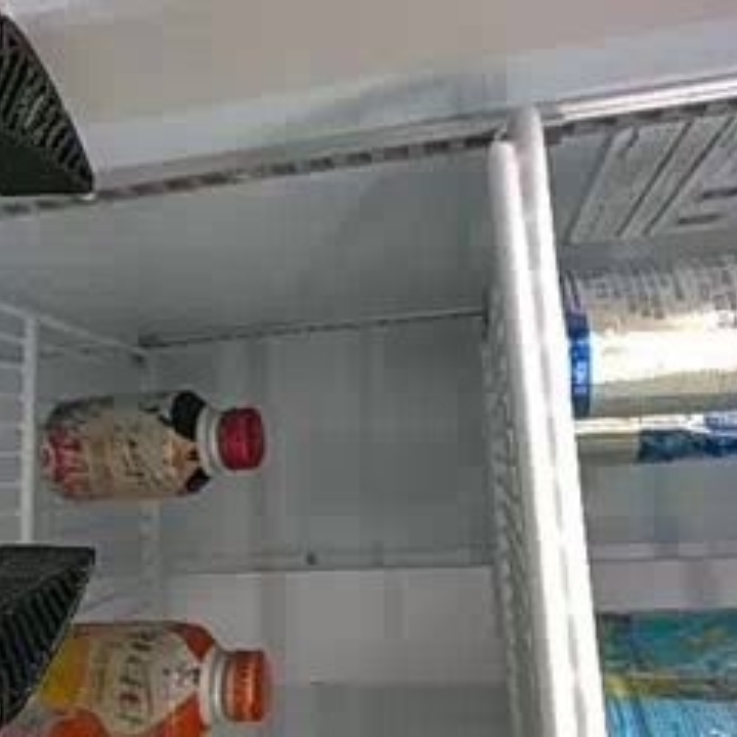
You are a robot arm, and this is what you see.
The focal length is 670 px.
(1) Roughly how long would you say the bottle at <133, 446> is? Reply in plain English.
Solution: Somewhere around 131 millimeters.
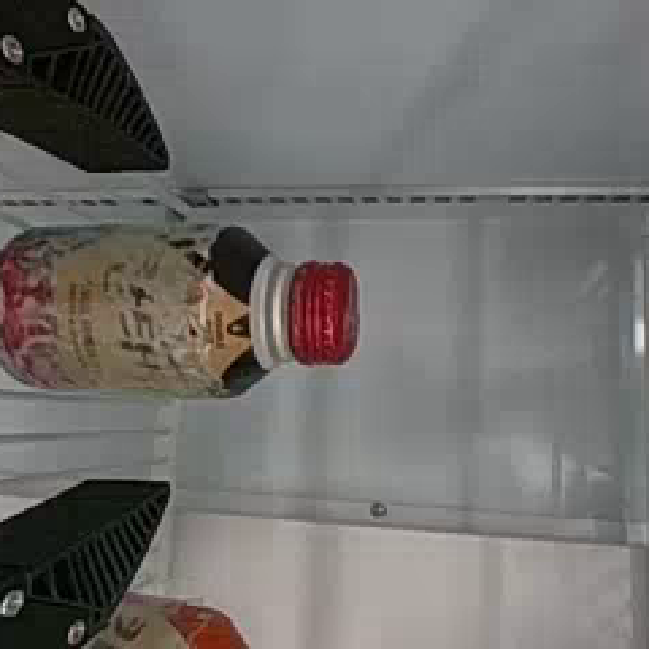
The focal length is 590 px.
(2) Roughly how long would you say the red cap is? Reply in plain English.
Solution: Somewhere around 35 millimeters.
